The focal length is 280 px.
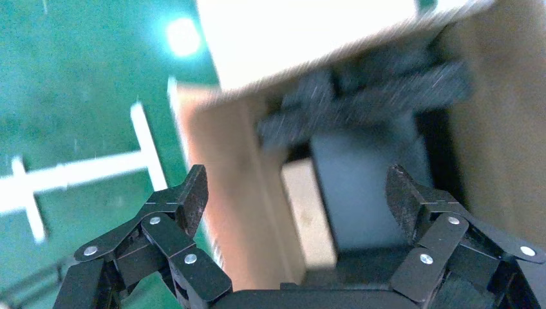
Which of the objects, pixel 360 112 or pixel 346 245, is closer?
pixel 360 112

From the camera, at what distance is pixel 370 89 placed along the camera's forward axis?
34.7 centimetres

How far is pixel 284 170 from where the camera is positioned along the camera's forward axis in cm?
47.9

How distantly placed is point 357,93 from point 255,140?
0.154 meters

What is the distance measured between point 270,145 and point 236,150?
0.178 ft

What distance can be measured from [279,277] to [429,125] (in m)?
0.351

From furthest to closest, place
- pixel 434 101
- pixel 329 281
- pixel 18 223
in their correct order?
pixel 18 223, pixel 329 281, pixel 434 101

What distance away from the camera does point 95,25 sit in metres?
0.817

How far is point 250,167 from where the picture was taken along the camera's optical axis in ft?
1.272

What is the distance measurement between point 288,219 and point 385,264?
0.164m

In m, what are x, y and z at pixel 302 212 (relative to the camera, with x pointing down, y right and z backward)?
(0.094, 0.050, -0.486)

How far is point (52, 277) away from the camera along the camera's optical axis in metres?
1.680

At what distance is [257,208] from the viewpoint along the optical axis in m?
0.385

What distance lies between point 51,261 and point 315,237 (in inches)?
75.98

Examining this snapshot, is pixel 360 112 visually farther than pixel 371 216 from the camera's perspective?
No

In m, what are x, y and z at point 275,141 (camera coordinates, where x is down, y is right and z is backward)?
(-0.022, 0.002, -0.392)

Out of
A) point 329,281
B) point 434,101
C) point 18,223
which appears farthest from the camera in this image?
point 18,223

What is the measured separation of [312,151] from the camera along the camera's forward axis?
0.483 m

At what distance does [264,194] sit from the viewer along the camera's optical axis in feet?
1.342

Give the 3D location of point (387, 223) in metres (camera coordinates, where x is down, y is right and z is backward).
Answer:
(0.108, 0.188, -0.462)

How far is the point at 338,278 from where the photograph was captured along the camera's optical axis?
0.426 meters
